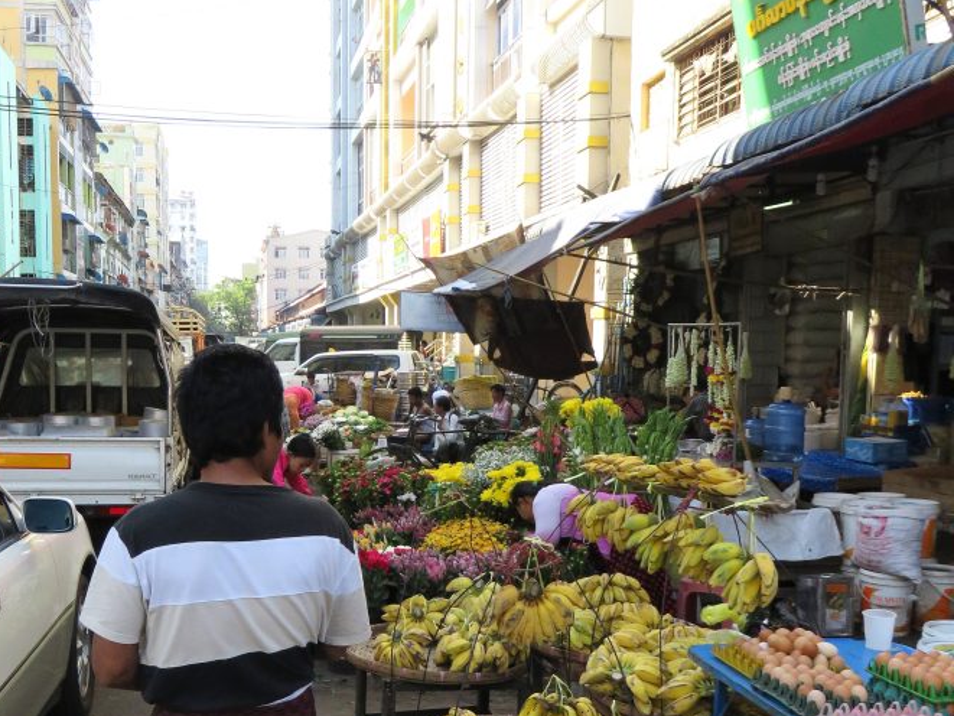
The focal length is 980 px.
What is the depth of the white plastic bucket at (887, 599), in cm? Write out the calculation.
Edges: (895, 576), (895, 635)
Physical size ≈ 29.5 cm
Size in pixels = 635 - 576 = 59 px
Depth = focal length · physical size / size in pixels = 980 · 29.5 / 59 = 490.0 cm
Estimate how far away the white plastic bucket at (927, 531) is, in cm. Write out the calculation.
Edges: (905, 499), (931, 558)
Physical size ≈ 34.1 cm
Size in pixels = √((931 - 905)² + (558 - 499)²) = 64 px
Depth = focal length · physical size / size in pixels = 980 · 34.1 / 64 = 522.2 cm
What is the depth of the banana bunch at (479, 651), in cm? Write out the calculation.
Edges: (433, 656), (516, 652)
Physical size ≈ 39.3 cm
Size in pixels = √((516 - 433)² + (656 - 652)²) = 83 px
Depth = focal length · physical size / size in pixels = 980 · 39.3 / 83 = 464.0 cm
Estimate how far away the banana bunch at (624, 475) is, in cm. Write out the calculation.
Edges: (582, 463), (654, 478)
Physical size ≈ 37.9 cm
Size in pixels = √((654 - 582)² + (478 - 463)²) = 74 px
Depth = focal length · physical size / size in pixels = 980 · 37.9 / 74 = 501.9 cm
